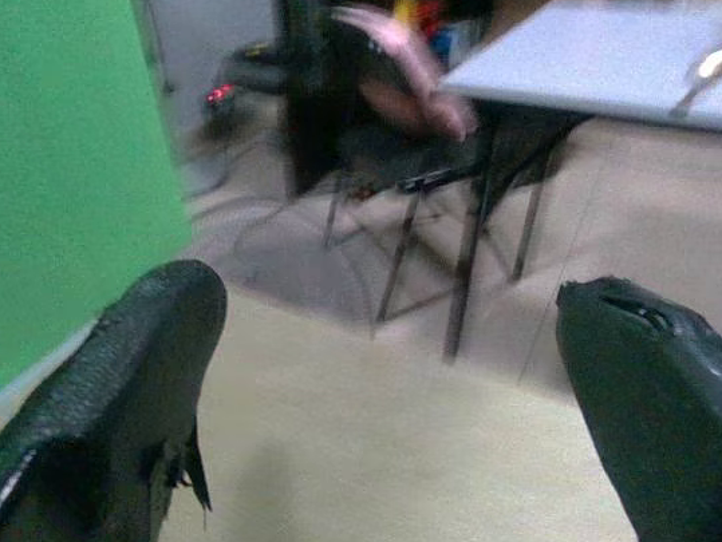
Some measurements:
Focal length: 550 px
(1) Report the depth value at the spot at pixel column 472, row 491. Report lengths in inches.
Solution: 9.6 in
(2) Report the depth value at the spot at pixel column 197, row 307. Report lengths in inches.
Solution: 3.4 in
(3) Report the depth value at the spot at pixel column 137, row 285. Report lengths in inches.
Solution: 3.2 in
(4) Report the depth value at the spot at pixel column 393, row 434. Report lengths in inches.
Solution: 10.7 in
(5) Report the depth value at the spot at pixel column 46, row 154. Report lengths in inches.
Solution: 11.0 in
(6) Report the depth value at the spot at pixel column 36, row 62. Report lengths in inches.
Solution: 10.4 in
